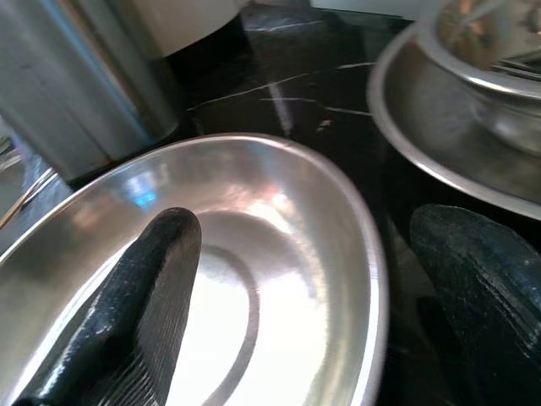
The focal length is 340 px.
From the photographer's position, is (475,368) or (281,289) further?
(281,289)

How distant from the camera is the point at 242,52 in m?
0.36

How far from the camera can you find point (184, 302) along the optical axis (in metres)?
0.09

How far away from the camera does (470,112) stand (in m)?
0.15

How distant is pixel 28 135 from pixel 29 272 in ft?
0.37

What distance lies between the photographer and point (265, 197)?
0.537 feet

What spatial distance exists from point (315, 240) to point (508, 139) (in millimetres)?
90

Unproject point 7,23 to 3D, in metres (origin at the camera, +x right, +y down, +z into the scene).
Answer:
(-0.150, -0.104, 0.191)

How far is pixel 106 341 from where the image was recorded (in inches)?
2.20

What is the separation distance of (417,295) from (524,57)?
0.399 ft

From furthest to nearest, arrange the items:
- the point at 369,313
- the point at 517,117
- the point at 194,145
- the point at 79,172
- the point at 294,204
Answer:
the point at 79,172 → the point at 194,145 → the point at 294,204 → the point at 517,117 → the point at 369,313

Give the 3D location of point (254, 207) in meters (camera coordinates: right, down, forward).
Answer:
(-0.007, 0.001, 0.167)

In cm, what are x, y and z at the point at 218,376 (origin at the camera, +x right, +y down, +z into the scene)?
(-2.0, 6.6, 13.1)

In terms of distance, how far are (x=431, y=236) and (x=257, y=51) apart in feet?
1.03

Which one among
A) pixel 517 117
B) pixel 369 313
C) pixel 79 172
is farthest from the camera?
pixel 79 172

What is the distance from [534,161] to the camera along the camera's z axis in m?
0.14

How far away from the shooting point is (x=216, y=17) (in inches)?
13.25

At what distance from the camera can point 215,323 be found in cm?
14.6

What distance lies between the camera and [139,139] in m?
0.25

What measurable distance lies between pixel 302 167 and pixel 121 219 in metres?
0.11

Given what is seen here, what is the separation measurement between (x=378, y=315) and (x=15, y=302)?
0.579ft

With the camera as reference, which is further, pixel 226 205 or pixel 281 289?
pixel 226 205
